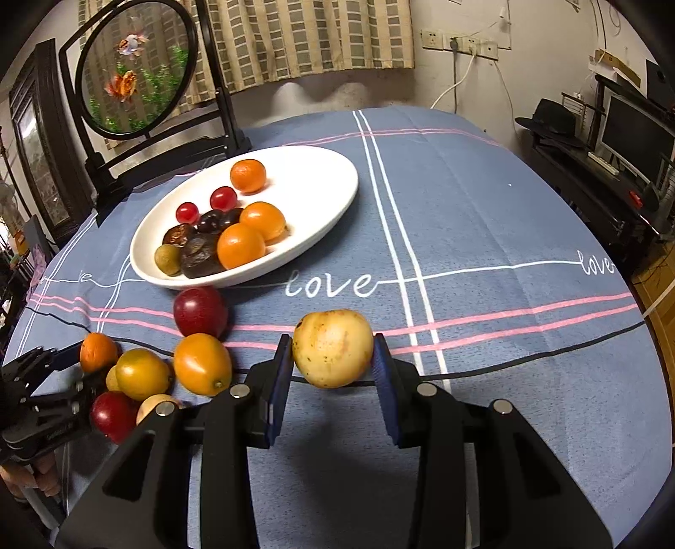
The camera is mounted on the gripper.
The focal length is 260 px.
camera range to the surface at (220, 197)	25 centimeters.
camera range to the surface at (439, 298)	16 centimeters.
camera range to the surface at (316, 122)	44 centimeters.
